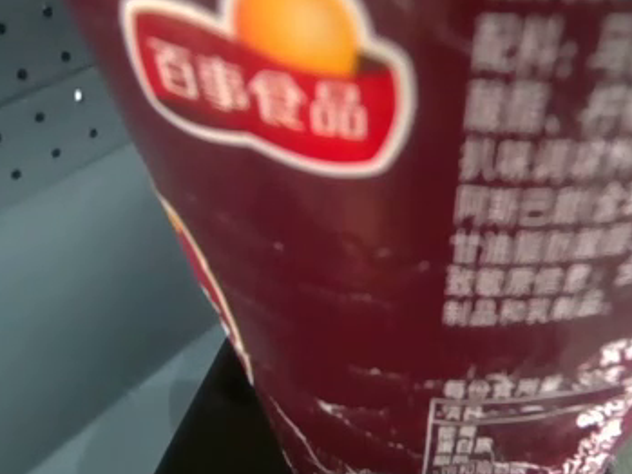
Query: What's the camera's distance to the spot at column 49, row 114? Measure in centimeters.
Result: approx. 34.4 cm
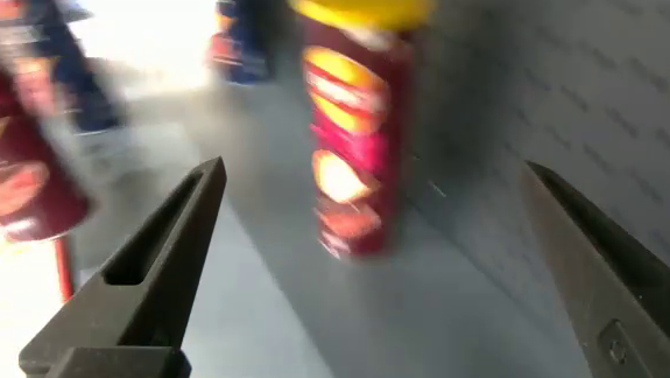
Query: What's the camera's distance to the spot at column 218, row 267? Measure in centimeters.
Result: approx. 33.3 cm
